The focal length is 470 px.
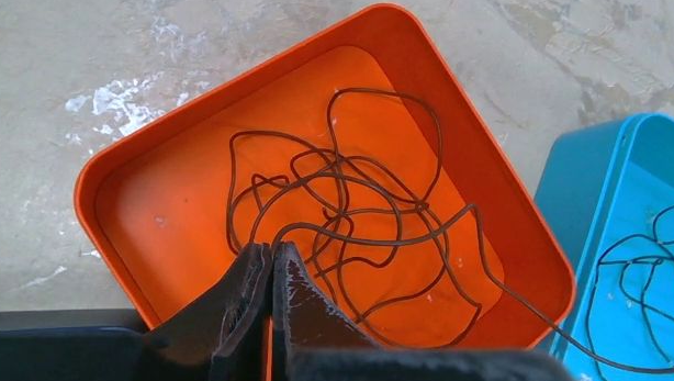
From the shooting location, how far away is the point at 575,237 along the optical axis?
0.270m

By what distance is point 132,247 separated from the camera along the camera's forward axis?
0.236 meters

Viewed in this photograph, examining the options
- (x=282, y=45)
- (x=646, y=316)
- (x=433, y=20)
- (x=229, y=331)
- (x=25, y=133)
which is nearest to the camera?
(x=229, y=331)

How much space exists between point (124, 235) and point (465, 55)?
237 mm

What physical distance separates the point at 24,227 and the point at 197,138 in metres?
0.097

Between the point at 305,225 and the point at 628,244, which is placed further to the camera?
the point at 628,244

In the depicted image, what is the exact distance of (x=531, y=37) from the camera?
1.088 feet

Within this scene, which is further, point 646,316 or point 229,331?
point 646,316

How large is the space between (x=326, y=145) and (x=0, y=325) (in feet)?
0.604

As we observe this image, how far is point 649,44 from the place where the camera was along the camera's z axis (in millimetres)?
364

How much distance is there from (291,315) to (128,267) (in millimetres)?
180

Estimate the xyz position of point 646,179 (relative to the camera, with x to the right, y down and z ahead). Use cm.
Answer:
(21.4, -0.8, 34.4)

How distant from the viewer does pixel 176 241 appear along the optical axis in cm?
24.4

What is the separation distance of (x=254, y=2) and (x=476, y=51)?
14.9cm

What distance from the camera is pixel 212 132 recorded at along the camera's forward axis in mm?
255

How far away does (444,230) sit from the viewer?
285 mm

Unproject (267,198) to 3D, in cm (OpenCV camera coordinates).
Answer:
(-3.9, 0.4, 26.2)

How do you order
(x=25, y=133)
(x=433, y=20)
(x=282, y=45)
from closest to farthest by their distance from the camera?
(x=25, y=133), (x=282, y=45), (x=433, y=20)

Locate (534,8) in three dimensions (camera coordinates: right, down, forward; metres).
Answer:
(0.136, -0.127, 0.335)

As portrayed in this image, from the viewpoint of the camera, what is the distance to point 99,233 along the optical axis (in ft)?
0.690

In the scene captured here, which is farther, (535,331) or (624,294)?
(624,294)

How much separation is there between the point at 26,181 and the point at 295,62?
0.151 metres

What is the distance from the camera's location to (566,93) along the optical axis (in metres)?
0.335
